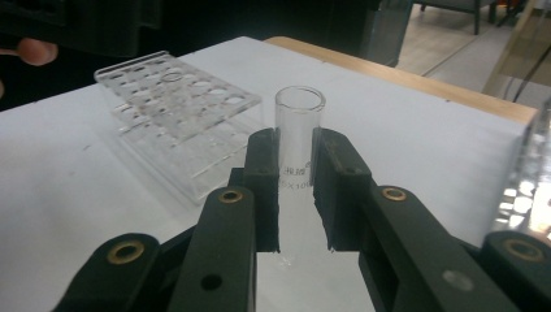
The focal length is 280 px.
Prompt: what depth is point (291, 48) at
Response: 22.7 in

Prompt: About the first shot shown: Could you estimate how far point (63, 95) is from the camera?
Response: 15.3 in

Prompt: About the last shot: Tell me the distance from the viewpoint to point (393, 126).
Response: 12.9 in

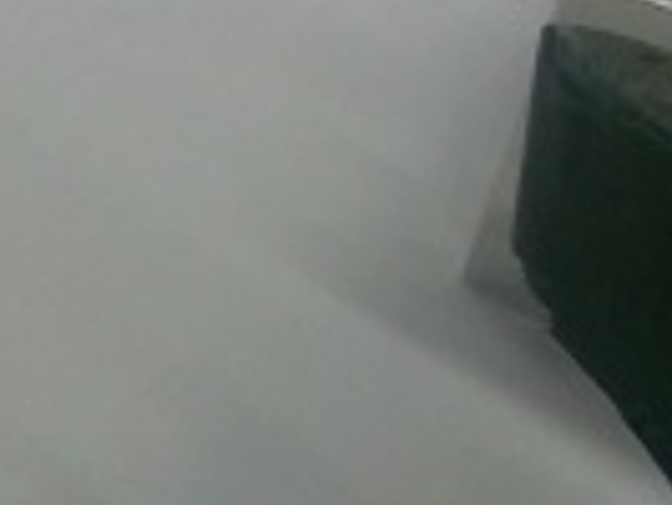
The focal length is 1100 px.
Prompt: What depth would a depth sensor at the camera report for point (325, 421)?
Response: 7.4 in

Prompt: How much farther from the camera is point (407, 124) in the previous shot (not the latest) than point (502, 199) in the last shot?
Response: 5.4 in

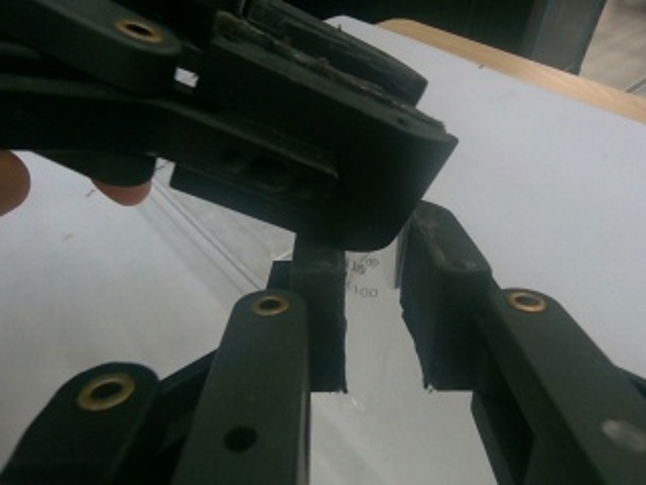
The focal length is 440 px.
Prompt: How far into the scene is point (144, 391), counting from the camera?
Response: 2.3 in

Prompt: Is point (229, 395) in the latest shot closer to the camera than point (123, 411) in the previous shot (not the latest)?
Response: yes

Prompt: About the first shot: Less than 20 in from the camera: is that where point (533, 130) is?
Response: yes

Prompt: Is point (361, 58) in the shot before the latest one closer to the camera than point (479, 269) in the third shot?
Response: no

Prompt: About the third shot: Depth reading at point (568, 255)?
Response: 9.5 in

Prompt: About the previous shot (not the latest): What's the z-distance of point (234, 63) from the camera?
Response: 9.3 in

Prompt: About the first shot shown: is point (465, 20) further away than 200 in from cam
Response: no

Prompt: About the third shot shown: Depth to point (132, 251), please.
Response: 9.9 in

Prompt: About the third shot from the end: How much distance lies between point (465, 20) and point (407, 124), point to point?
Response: 148.1 in

